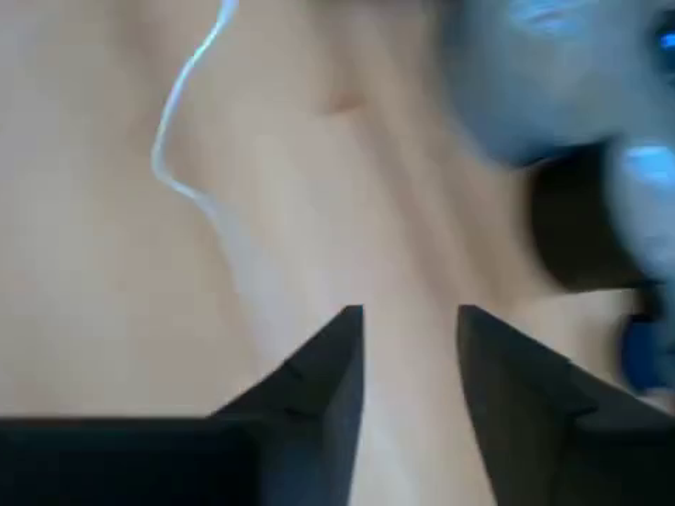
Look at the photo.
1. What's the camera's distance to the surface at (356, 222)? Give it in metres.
0.266
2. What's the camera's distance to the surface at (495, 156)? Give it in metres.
0.300
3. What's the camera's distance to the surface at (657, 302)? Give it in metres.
0.346
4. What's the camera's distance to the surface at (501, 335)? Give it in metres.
0.082
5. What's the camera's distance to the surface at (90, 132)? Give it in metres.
0.213
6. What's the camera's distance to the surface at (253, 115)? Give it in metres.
0.251
